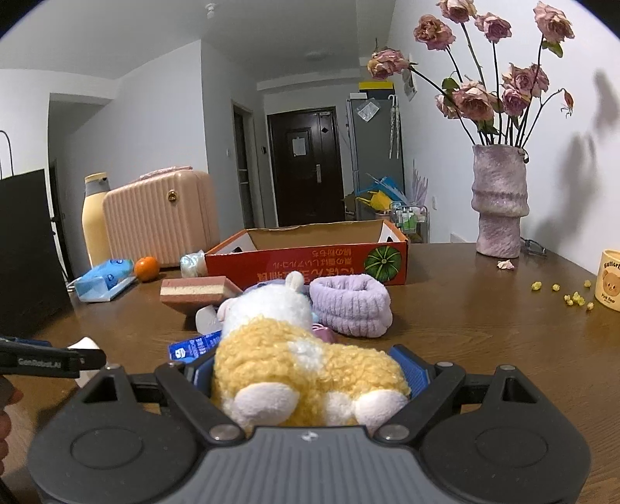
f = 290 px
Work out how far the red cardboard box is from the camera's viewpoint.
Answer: 0.44 m
